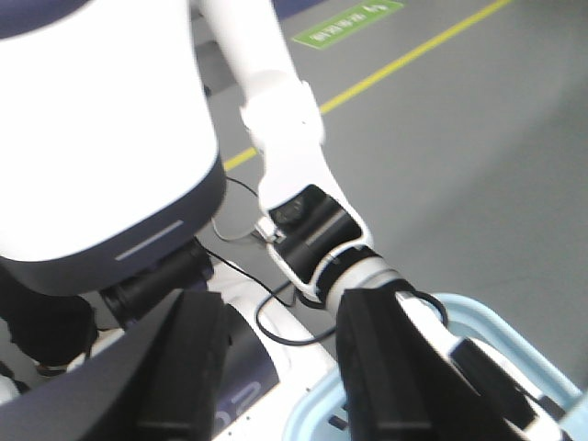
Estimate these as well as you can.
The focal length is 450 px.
1. Which is at a greater distance from the camera, pixel <138, 188> or pixel <388, 168>?
pixel <388, 168>
2. Pixel <350, 54> vs pixel <567, 211>: how much deeper into the scene is the first, in feet?
about 3.9 ft
3. What distance is pixel <245, 238> from the camera at, in feet?
about 5.5 ft
4. When you look at this picture and think about how far things are from the camera, which would you say is nearer, pixel <320, 43> or pixel <75, 378>?
pixel <75, 378>
5. Could you tell me how far apart pixel <138, 188> and pixel <245, 238> really are, in feet?
about 4.1 ft
6. How far does pixel <350, 54> sit from pixel <388, 168>, in feet?
about 3.7 ft
